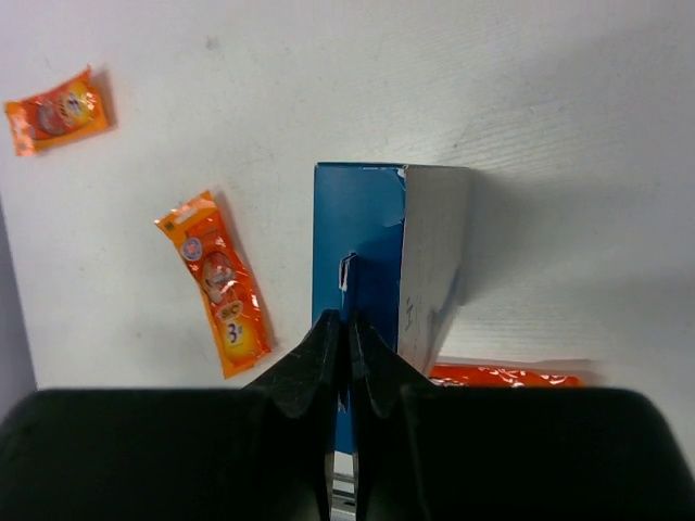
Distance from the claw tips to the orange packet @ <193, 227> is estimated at 332 millimetres.
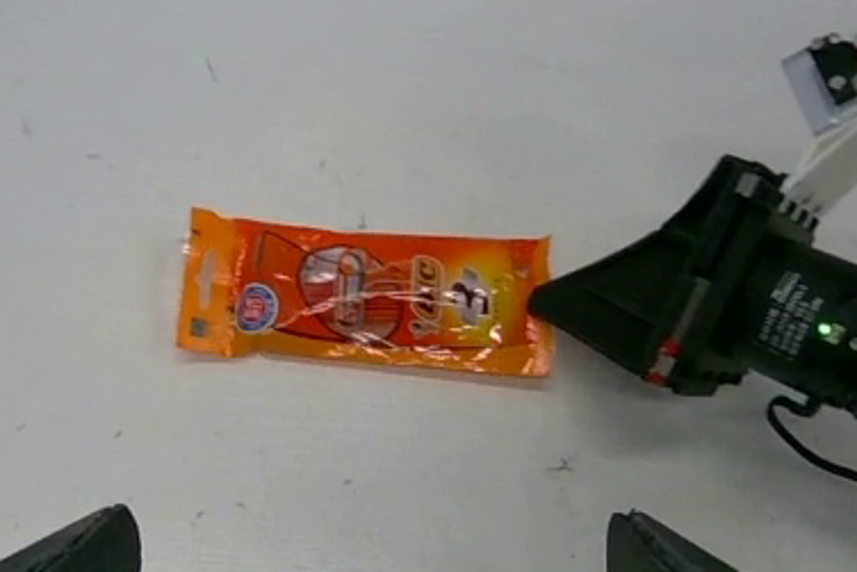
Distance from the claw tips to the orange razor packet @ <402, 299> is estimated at 315 millimetres.
